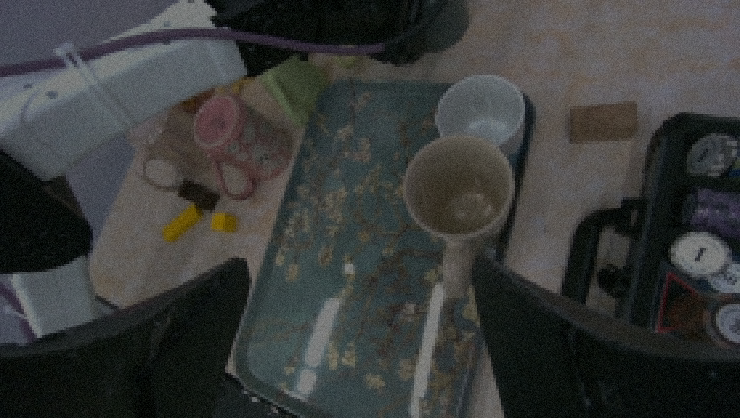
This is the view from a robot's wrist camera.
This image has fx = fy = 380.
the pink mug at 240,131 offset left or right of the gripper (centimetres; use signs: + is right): -16
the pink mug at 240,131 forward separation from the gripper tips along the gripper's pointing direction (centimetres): 31
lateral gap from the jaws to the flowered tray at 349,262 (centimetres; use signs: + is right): -2
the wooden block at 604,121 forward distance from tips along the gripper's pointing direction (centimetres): 25
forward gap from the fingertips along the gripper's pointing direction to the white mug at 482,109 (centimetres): 28
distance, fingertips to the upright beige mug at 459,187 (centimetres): 30
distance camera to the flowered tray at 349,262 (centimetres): 49
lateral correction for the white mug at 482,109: right
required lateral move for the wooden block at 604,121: right
